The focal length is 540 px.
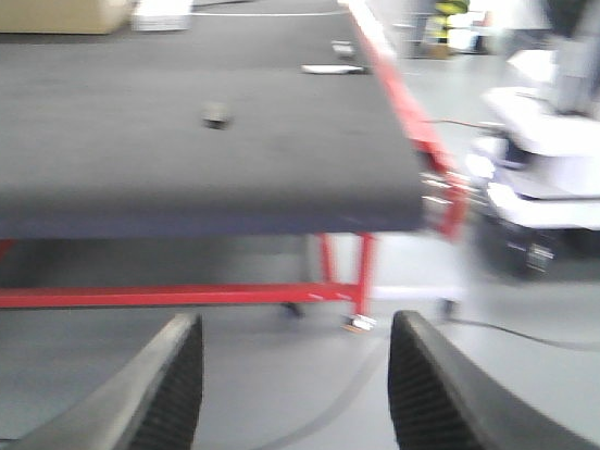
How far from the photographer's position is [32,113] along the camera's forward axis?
102.6cm

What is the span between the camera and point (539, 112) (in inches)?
75.83

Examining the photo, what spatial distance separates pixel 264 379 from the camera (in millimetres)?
1491

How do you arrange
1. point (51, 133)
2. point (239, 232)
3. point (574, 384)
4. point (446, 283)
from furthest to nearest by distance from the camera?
point (446, 283) → point (574, 384) → point (51, 133) → point (239, 232)

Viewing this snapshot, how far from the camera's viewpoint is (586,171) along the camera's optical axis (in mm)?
1762

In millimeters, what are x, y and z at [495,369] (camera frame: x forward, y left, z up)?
(1534, -549, -406)

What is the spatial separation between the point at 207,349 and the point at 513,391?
85.9cm

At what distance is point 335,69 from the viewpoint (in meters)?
1.272

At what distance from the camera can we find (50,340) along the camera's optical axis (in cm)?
162.9

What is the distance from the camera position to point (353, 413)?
139.5 cm

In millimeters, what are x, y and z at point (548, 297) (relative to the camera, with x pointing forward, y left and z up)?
(1809, -824, -240)

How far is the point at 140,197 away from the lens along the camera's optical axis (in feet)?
2.535

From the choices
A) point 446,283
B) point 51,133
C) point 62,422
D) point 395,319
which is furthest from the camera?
point 446,283

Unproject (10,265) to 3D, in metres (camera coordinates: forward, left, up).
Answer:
(1.733, 0.930, -0.131)

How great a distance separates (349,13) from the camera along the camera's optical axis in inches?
76.83

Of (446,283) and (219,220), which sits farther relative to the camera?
(446,283)

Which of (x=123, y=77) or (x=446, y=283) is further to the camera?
(x=446, y=283)

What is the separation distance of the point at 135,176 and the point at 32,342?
1.076 m

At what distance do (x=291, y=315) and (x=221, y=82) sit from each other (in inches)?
32.07

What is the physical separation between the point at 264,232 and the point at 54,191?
0.311m

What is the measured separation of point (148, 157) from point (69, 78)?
0.521m

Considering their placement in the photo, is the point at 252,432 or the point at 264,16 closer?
the point at 252,432

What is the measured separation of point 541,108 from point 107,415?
2.134 metres
